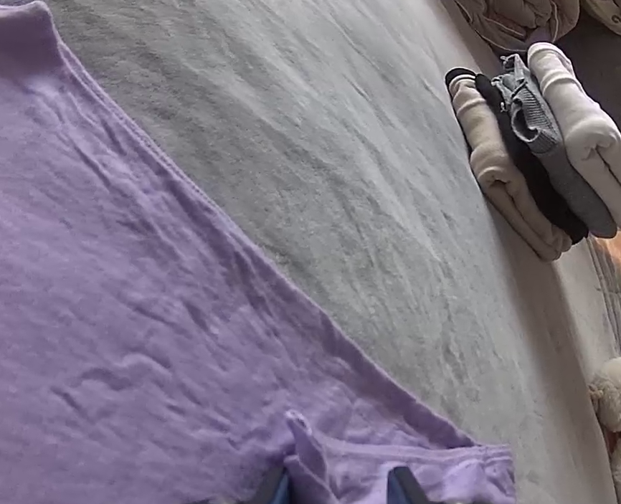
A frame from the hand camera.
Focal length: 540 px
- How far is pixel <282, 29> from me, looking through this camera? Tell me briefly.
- Pixel <282, 29> lies at roughly 31.8 centimeters from the camera.
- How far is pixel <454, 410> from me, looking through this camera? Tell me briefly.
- Pixel <454, 410> lies at roughly 28.2 centimeters from the camera.
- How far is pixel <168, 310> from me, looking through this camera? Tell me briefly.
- Pixel <168, 310> lies at roughly 15.7 centimeters from the camera.
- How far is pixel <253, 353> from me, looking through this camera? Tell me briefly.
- Pixel <253, 353> lies at roughly 17.8 centimeters from the camera.
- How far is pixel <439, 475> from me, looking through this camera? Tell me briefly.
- Pixel <439, 475> lies at roughly 22.1 centimeters from the camera.
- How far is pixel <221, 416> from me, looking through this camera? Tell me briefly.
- Pixel <221, 416> lies at roughly 15.5 centimeters from the camera.
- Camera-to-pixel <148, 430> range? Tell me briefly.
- The depth of pixel <148, 430> is 13.2 centimeters.
